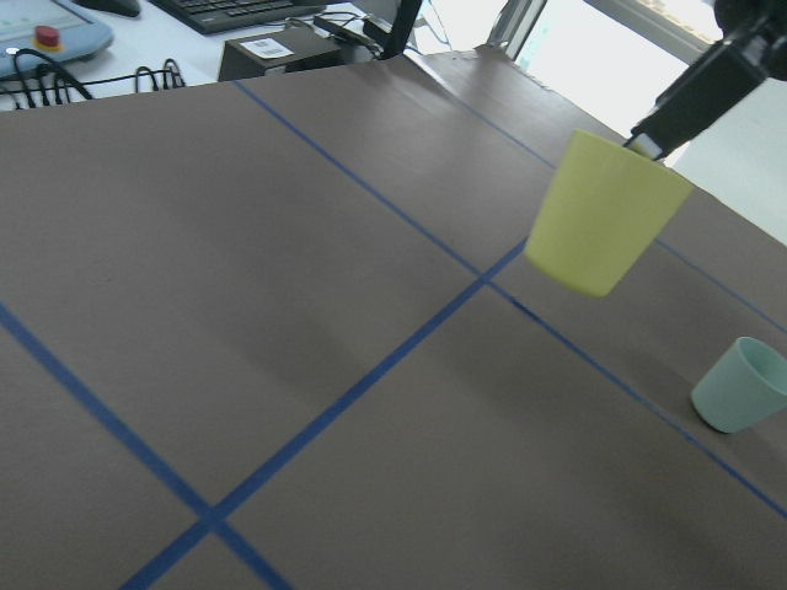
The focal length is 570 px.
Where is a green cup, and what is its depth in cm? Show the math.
Position in the image: (742, 390)
Endpoints: (712, 426), (779, 354)
Size in pixels = √((779 − 712)² + (426 − 354)²) = 98 px
Actual size ≈ 9.7 cm
Depth = focal length × actual size / size in pixels = 570 × 9.7 / 98 = 56.4 cm
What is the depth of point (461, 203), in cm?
69.4
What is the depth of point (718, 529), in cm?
48.6
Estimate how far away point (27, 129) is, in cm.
49.5
